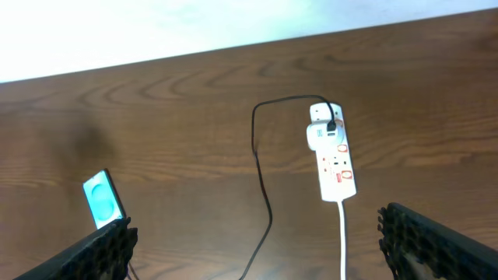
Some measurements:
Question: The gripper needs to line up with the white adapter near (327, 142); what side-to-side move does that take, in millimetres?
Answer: Right by 155 mm.

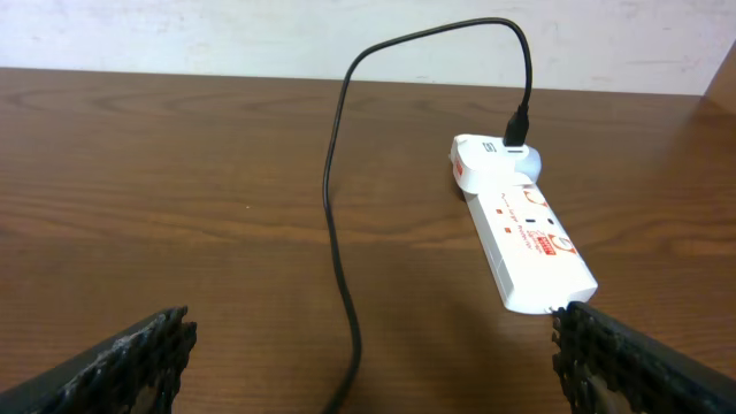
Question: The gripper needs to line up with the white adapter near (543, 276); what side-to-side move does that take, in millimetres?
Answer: Right by 121 mm.

